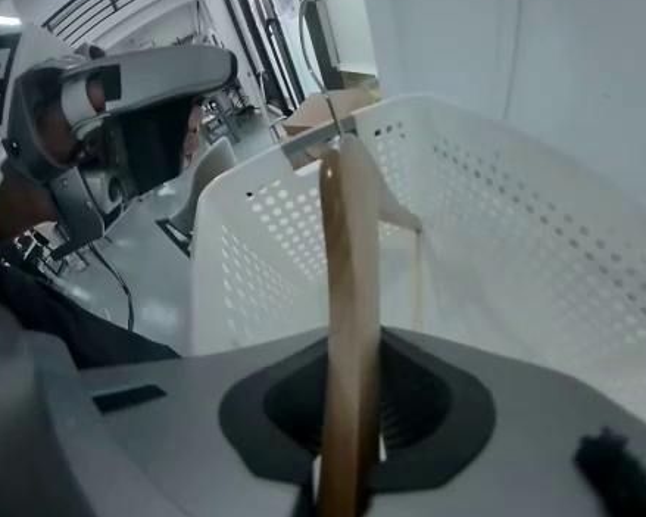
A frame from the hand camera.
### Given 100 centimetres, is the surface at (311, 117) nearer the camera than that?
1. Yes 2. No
1

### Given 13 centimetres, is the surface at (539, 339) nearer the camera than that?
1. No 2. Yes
1

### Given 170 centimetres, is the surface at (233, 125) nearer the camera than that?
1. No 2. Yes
1

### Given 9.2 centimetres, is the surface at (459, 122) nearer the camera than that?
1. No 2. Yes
1

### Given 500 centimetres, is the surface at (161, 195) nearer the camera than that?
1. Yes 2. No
1

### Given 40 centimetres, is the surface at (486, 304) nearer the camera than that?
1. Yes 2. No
1

